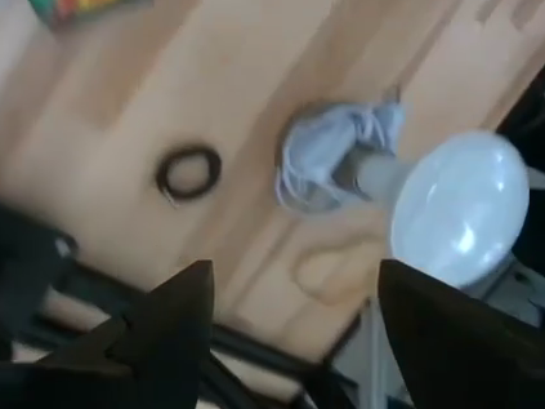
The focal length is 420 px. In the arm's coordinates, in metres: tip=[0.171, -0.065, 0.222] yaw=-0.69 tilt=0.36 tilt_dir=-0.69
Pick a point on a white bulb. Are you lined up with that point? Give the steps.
White bulb: pixel (455, 207)
Where the gripper would land: (167, 130)
Offset right in the picture ≈ 0.128 m
Offset up in the picture ≈ -0.024 m
Picture right, in the arm's axes = (cos(yaw), sin(yaw)) = (cos(-0.69), sin(-0.69)) = (0.771, -0.637)
Picture up, in the arm's axes = (-sin(yaw), cos(yaw)) = (0.637, 0.771)
Move = offset right × picture right + offset up × picture up = 0.128 × (0.771, -0.637) + (-0.024) × (0.637, 0.771) = (0.083, -0.100) m
Goal = tip + move = (0.171, -0.065) + (0.083, -0.100) = (0.254, -0.165) m
Length of the move = √(0.083² + (-0.100)²) = 0.130 m
Lined up (within 0.02 m)? 0.130 ≥ 0.02, so no
